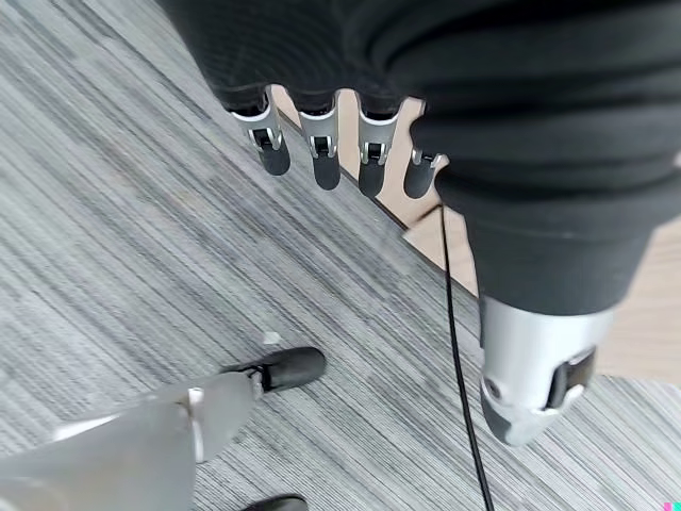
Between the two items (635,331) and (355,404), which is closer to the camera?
(635,331)

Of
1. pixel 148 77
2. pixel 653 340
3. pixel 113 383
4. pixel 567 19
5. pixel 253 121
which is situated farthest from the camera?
pixel 148 77

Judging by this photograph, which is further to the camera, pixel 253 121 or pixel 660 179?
pixel 253 121

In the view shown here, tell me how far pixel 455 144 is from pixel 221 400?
307 millimetres

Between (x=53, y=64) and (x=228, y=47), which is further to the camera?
(x=53, y=64)

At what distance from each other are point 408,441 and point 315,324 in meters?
0.27

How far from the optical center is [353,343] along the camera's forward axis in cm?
61.2

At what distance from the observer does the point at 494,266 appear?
0.07 metres

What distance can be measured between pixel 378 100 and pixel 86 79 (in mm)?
740

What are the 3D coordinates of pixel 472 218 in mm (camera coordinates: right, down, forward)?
(26, -11, 69)

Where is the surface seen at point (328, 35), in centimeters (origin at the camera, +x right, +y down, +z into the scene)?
(-0.4, -4.5, 6.4)

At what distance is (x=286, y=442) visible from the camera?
0.57 metres

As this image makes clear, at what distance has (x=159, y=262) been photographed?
578mm

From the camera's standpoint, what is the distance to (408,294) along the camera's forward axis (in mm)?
644

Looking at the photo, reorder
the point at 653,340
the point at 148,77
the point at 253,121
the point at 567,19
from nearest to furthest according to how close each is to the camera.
1. the point at 567,19
2. the point at 253,121
3. the point at 653,340
4. the point at 148,77

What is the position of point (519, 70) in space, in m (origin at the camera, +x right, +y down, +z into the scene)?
(0.026, -0.030, 0.050)

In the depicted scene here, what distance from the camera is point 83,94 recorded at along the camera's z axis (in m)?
0.60

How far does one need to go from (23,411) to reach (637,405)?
1.13 m

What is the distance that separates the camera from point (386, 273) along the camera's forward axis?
64.3cm

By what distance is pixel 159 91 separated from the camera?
62.1 cm

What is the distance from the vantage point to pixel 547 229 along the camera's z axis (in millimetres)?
59

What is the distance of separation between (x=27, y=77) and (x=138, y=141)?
0.23 m

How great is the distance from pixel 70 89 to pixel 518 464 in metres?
1.07
